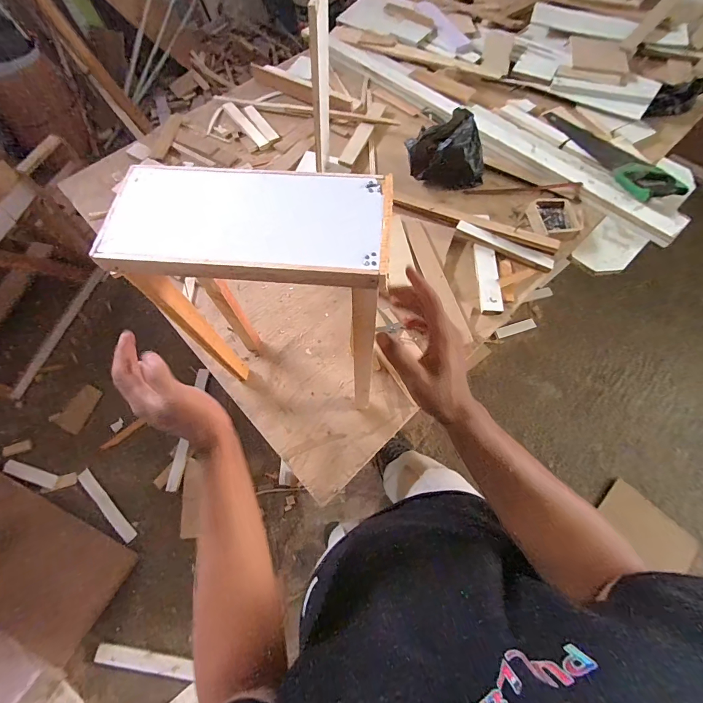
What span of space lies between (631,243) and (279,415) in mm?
970

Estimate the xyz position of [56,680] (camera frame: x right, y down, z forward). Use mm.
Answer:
(-901, 993, 1134)

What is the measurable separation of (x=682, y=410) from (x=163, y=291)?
1.779 metres

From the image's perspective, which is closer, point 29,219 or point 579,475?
point 579,475

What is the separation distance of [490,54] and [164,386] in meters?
1.502

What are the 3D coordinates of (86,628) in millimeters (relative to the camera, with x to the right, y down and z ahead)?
(-860, 887, 1198)

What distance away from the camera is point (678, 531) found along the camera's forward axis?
1374 millimetres

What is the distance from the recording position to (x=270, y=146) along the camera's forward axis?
1.066 metres

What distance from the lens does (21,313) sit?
165.0 centimetres

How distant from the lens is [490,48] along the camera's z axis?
1199 mm

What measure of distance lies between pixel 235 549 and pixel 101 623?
129.5 centimetres

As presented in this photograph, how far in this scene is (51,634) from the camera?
1.165 m

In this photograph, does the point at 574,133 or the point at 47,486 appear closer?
the point at 574,133

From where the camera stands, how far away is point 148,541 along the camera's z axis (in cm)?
135.7

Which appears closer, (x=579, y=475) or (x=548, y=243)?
(x=548, y=243)

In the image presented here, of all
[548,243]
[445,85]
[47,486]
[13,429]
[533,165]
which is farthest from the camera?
[13,429]

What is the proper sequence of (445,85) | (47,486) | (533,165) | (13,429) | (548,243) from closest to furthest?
(548,243)
(533,165)
(445,85)
(47,486)
(13,429)

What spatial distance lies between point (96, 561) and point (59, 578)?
0.103m

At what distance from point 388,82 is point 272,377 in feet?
3.547

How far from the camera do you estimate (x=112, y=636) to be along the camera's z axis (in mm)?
1222

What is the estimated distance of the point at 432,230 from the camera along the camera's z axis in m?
0.917

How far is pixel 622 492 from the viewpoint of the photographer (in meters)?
1.455

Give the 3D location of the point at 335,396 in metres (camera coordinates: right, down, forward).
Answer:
(-0.036, 0.092, 0.777)
